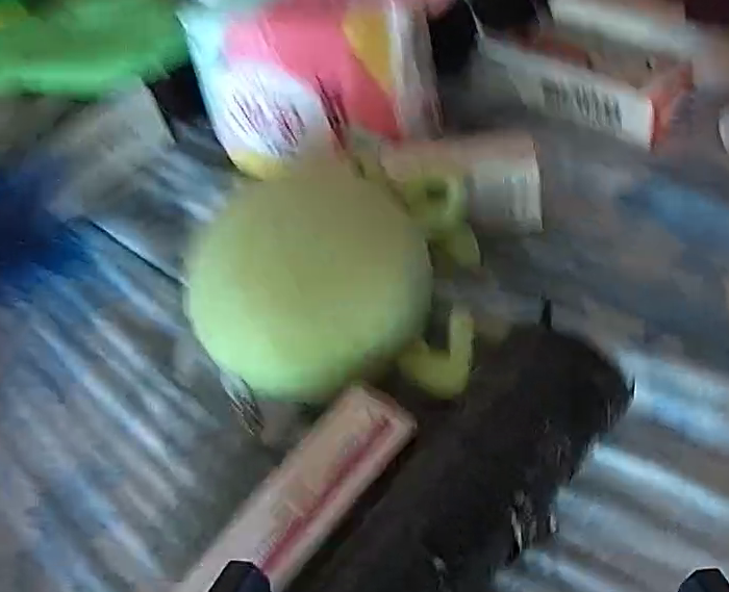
By my estimate, the spot at pixel column 182, row 110 is 11.2 inches from the camera.
In camera coordinates, the spot at pixel column 124, row 108 has a depth of 10.5 inches.
Between the spot at pixel column 381, row 494 and the spot at pixel column 668, row 66, the one closer to the camera is the spot at pixel column 381, row 494.
The distance between the camera and the spot at pixel column 288, row 537 comes out to 5.0 inches.
In this image, the depth of the spot at pixel column 535, row 45 is roughly 9.1 inches.
Relative to the camera, the spot at pixel column 342, row 492 sits at a depth of 5.2 inches.
